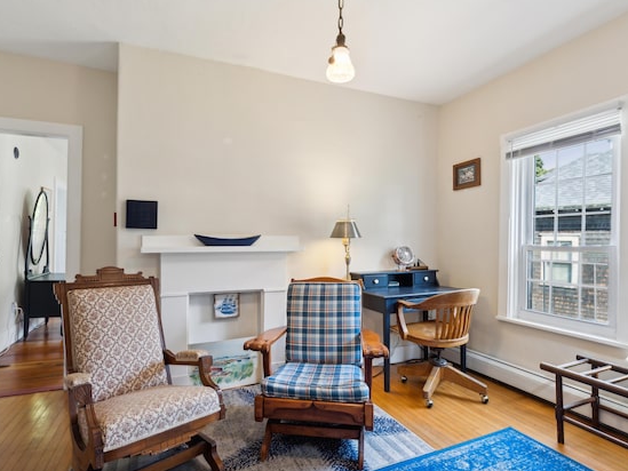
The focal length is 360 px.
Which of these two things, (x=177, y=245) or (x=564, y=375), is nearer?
(x=564, y=375)

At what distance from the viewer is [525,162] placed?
3076 mm

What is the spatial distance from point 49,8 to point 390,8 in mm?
2184

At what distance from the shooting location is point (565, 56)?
2714 mm

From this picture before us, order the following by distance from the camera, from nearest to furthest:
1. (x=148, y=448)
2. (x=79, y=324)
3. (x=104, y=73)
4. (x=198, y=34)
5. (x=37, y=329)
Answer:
(x=148, y=448), (x=79, y=324), (x=198, y=34), (x=104, y=73), (x=37, y=329)

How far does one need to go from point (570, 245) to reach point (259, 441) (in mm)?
2627

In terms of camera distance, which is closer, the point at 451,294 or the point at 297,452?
the point at 297,452

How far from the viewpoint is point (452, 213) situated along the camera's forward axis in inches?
148

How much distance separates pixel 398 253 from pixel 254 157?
5.55ft

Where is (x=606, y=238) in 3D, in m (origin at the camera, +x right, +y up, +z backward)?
(2.02, -0.02, -2.52)

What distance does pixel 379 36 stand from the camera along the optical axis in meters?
2.59

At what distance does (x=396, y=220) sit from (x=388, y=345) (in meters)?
1.32

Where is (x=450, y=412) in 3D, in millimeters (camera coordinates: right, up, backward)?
(973, -1266, -2581)

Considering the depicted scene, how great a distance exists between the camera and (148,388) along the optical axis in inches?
79.4

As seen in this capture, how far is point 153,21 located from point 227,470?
2832 millimetres

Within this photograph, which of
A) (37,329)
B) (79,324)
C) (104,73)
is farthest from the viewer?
(37,329)

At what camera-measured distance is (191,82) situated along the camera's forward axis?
9.53 ft

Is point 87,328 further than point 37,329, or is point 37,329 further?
point 37,329

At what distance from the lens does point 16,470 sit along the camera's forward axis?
185 centimetres

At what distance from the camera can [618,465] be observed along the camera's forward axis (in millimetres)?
1990

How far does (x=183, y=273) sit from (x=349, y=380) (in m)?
1.51

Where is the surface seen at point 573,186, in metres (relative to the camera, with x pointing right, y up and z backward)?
(1.95, 0.37, -2.74)

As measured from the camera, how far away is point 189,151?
2.89 metres
